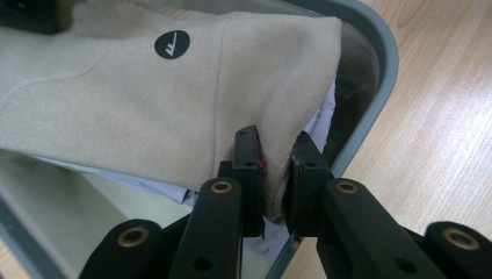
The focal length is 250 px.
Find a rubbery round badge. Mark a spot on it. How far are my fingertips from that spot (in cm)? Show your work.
Where the fingertips would meet: at (267, 156), depth ≈ 11.4 cm
Rubbery round badge: at (171, 44), depth ≈ 14.8 cm
Forward = object depth − fingertip depth = 14.8 − 11.4 = 3.4 cm
Right of the fingertips ≈ -5.4 cm
Down from the fingertips ≈ -6.3 cm
Total distance = √(forward² + right² + down²) = √(3.4² + (-5.4)² + (-6.3)²) = 9.0 cm
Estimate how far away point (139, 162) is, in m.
0.128
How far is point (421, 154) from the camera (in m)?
0.169
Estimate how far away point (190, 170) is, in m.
0.124
